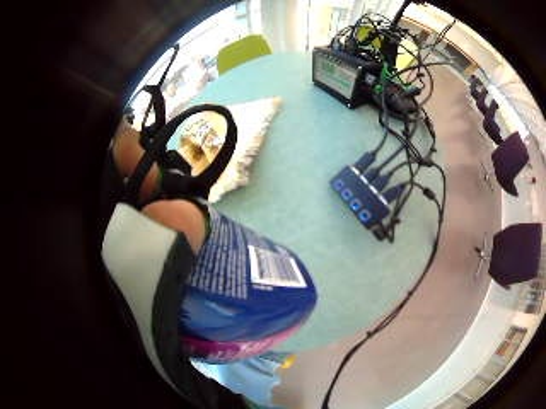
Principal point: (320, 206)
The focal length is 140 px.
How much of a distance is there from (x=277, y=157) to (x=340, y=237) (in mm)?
152

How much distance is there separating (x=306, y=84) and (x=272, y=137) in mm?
174

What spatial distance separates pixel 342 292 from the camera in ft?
0.577

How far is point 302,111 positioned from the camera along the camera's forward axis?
0.727 feet

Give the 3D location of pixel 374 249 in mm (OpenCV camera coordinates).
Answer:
(78, 62, 184)

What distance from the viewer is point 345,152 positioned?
0.678ft

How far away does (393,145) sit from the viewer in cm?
21.1

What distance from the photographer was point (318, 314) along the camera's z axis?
0.170 meters

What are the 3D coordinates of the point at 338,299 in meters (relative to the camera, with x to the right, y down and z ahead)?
(0.027, 0.136, 0.174)

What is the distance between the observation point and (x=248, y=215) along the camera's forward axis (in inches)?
7.47

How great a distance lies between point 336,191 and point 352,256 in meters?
0.092

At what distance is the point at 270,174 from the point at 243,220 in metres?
0.081

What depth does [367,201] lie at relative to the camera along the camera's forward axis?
16.4 centimetres

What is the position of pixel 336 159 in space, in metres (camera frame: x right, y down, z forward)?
(0.026, -0.071, 0.204)

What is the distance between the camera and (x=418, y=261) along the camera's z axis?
185 millimetres

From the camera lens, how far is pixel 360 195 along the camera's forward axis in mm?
168

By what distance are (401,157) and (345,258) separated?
0.193 metres

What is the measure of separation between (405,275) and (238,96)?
49.5 cm
